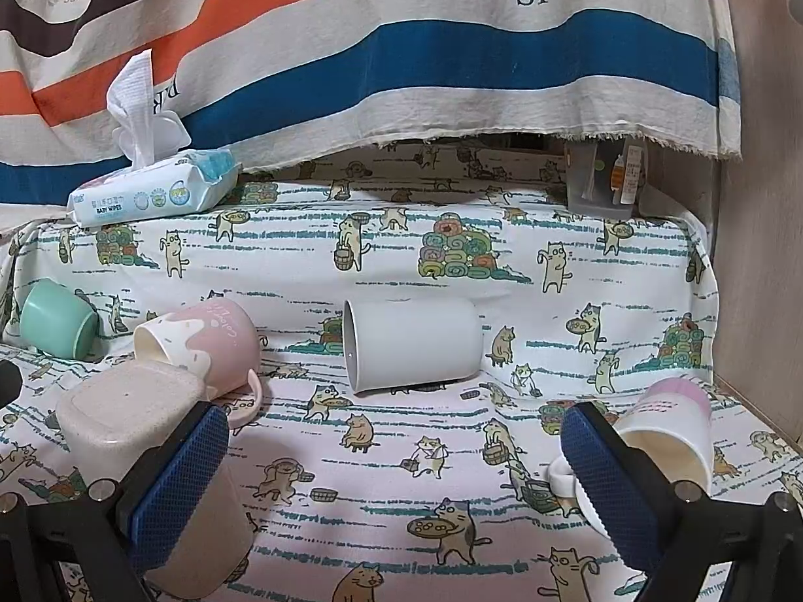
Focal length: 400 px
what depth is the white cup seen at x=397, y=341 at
about 31.5 centimeters
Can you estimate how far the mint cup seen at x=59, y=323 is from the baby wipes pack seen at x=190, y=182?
about 24.6 centimeters
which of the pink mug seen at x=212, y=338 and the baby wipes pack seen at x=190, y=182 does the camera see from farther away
the baby wipes pack
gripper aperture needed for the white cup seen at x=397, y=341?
about 7.2 centimeters
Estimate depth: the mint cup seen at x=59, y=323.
about 35.8 centimeters
